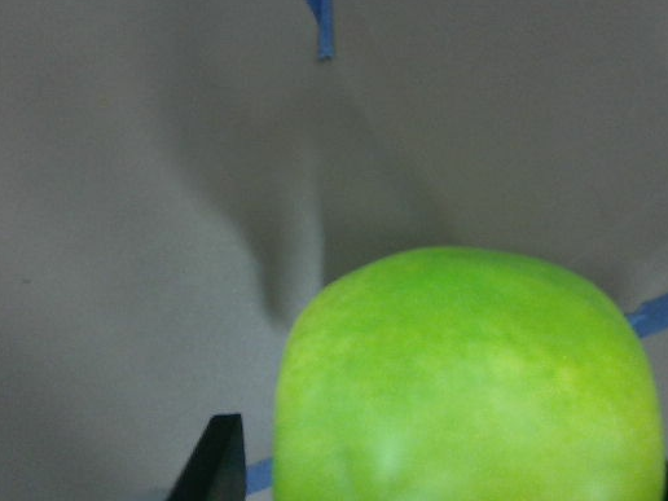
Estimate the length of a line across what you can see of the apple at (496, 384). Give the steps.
Actual size ≈ 9.4 cm
Opposite edges: (278, 384), (654, 384)
Size in the image = 654 - 278 = 376 px
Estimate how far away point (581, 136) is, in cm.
14.3
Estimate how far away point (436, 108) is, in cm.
14.3
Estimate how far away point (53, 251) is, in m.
0.166
